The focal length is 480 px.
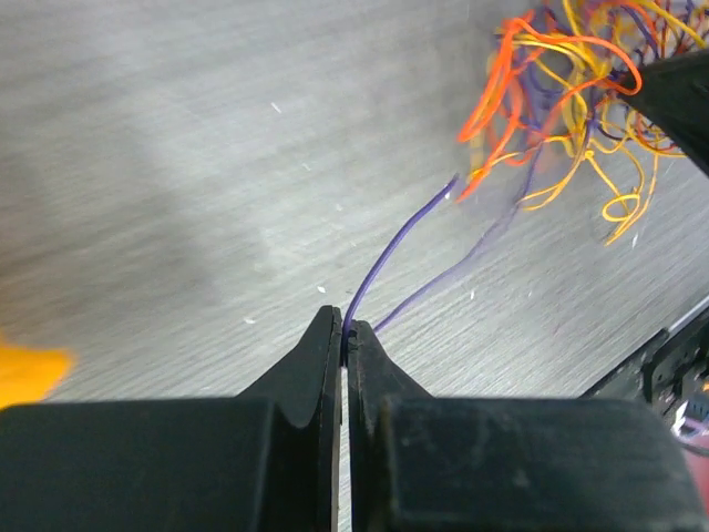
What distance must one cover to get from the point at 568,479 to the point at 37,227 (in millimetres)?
172

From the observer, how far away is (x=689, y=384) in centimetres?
41.6

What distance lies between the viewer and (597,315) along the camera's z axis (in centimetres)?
33.9

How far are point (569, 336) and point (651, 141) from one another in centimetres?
14.1

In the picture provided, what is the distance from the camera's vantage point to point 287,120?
0.190 m

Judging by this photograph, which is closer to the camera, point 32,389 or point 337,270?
point 32,389

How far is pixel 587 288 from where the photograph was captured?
32.5cm

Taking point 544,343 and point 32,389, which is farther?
point 544,343

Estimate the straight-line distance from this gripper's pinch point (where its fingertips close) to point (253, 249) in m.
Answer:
0.064

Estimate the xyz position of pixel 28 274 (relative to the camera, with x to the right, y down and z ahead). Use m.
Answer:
(-0.107, 0.003, 0.156)

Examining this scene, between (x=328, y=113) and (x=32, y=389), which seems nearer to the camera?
(x=32, y=389)

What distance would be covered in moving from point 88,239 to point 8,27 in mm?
67

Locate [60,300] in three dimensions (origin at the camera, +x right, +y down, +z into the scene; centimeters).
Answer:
(-10.0, 1.2, 16.2)

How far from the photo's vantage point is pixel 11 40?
0.462 ft

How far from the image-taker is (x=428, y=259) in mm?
244

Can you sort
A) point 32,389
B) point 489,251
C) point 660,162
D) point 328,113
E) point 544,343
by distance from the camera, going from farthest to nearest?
1. point 660,162
2. point 544,343
3. point 489,251
4. point 328,113
5. point 32,389

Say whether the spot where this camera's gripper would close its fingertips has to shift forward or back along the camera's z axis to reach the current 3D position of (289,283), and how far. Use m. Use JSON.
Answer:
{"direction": "forward", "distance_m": 0.057}

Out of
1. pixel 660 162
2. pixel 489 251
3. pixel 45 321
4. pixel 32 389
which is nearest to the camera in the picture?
pixel 32 389

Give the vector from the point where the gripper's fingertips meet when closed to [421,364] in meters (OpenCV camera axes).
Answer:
(0.039, 0.034, 0.109)

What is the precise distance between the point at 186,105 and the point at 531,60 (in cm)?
17.8

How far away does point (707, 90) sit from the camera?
0.687 ft

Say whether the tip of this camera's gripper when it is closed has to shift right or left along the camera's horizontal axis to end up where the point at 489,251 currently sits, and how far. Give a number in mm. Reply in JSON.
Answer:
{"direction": "right", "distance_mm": 78}

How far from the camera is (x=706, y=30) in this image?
0.323 meters

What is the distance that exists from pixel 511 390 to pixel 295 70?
0.232 metres

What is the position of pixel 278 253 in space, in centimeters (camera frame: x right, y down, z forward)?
(-3.2, -0.5, 20.1)

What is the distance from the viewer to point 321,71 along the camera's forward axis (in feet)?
0.632
